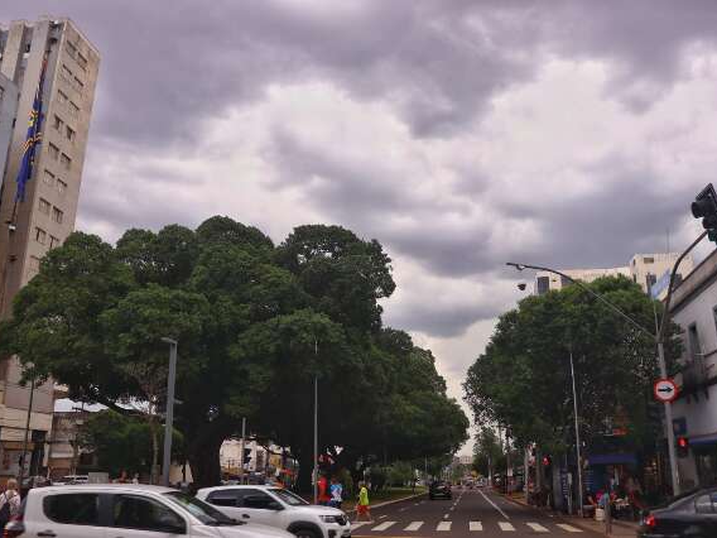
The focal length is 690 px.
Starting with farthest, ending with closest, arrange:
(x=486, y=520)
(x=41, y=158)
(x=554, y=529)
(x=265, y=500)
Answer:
(x=41, y=158)
(x=486, y=520)
(x=554, y=529)
(x=265, y=500)

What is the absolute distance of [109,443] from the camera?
5696cm

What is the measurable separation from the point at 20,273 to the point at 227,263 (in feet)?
97.1

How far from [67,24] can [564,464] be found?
2229 inches

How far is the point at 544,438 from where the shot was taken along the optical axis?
32.2 metres

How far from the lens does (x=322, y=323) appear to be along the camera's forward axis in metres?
31.2

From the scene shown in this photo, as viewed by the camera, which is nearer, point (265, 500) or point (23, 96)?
point (265, 500)

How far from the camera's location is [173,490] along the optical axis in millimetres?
8989

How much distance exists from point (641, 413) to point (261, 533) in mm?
26669

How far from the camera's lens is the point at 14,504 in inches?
535

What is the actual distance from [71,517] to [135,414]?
30237mm

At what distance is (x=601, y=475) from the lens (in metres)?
44.1

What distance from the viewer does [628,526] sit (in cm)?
2469

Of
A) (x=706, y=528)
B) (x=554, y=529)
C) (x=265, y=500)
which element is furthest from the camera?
(x=554, y=529)

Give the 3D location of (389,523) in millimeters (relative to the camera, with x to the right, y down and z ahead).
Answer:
(1206, 9907, 26717)

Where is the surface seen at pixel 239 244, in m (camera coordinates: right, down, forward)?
(-6.82, -1.41, 39.41)

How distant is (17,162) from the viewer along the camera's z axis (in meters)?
59.0

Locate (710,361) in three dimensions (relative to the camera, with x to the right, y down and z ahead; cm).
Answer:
(1485, 392, 2874)

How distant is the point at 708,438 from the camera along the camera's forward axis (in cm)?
2727

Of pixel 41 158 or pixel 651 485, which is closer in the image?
pixel 651 485

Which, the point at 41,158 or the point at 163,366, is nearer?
the point at 163,366

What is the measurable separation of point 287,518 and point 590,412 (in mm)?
21906

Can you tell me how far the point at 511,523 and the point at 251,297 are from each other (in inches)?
612
